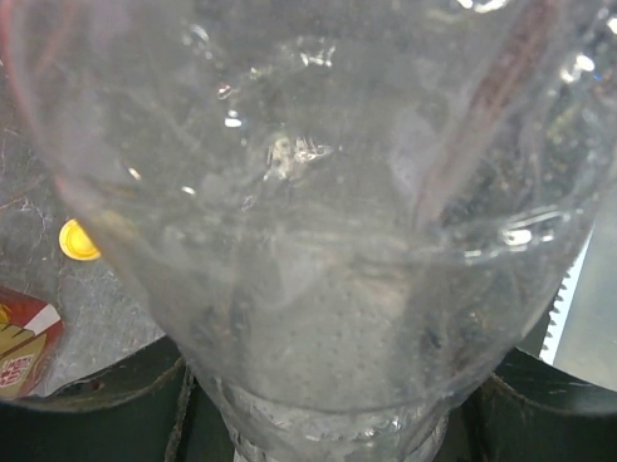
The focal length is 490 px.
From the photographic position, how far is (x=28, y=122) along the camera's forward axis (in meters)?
0.345

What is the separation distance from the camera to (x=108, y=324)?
0.346 m

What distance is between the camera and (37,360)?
0.988 feet

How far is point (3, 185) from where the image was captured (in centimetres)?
35.4

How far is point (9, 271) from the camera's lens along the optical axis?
34.3 cm

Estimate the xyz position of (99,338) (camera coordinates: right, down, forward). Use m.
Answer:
(-0.142, 0.073, 0.343)

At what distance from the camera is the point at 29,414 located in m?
0.034

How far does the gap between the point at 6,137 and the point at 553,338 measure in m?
0.444

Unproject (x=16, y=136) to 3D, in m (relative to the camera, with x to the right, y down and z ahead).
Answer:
(-0.207, -0.068, 0.362)

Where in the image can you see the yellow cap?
(78, 241)

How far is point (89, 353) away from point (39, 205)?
110mm

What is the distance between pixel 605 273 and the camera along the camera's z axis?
411 mm

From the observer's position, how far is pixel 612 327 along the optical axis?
1.318 feet

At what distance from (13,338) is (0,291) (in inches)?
2.14

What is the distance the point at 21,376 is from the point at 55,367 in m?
0.049
